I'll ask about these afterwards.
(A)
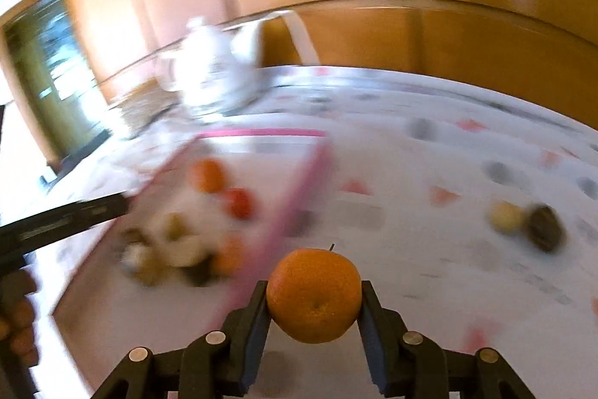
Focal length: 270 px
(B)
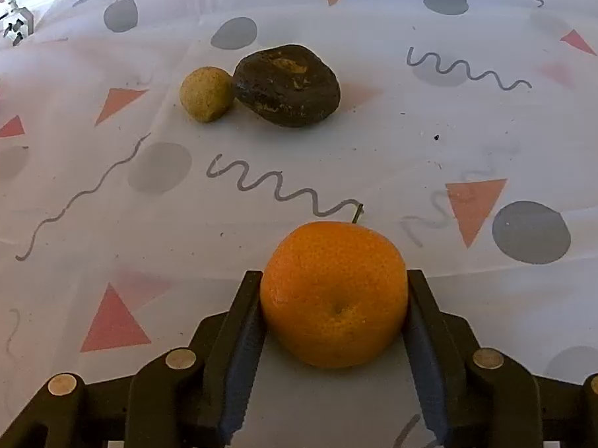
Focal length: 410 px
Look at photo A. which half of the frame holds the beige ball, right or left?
right

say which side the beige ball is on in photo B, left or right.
left

